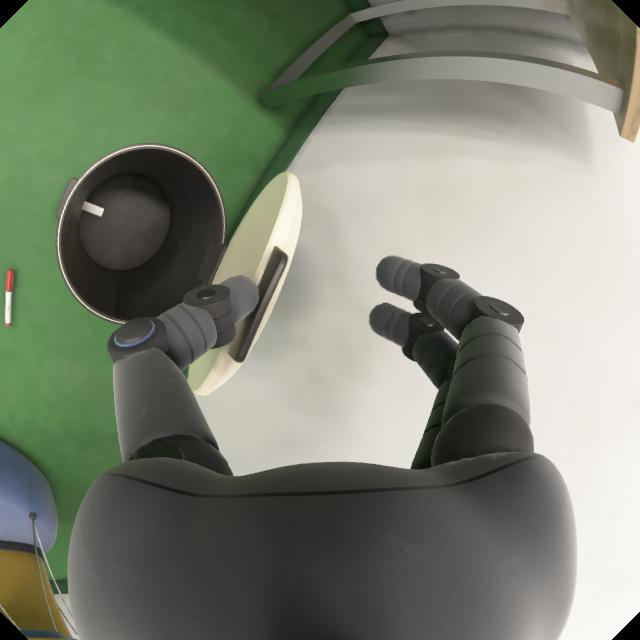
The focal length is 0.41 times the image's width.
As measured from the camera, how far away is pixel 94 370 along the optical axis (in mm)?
529

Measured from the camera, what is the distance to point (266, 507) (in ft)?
0.085

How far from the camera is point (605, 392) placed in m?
0.187

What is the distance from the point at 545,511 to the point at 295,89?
767mm

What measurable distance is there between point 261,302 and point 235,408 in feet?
1.566

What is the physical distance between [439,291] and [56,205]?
2.351 feet

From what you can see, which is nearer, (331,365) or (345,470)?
(345,470)

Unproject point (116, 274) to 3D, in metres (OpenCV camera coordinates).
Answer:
(-0.455, -0.102, 0.454)

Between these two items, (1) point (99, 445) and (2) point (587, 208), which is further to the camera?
(1) point (99, 445)

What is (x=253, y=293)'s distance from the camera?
138 mm

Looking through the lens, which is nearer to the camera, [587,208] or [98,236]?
[587,208]

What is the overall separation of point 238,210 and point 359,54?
83.7cm

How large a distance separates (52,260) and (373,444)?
0.772m

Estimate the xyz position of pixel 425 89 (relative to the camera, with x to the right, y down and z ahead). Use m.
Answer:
(0.274, -0.599, 0.450)

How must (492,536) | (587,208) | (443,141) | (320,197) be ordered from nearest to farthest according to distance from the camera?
1. (492,536)
2. (587,208)
3. (443,141)
4. (320,197)

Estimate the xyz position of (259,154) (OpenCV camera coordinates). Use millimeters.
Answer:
(-181, -496, 660)

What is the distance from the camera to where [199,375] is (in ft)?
0.688

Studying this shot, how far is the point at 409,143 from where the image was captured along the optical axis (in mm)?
445

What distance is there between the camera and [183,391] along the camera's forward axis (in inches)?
2.73

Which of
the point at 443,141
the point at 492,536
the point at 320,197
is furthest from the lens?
the point at 320,197

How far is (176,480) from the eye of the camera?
33 millimetres

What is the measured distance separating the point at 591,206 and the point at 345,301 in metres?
0.478

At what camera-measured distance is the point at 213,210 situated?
35.5 centimetres
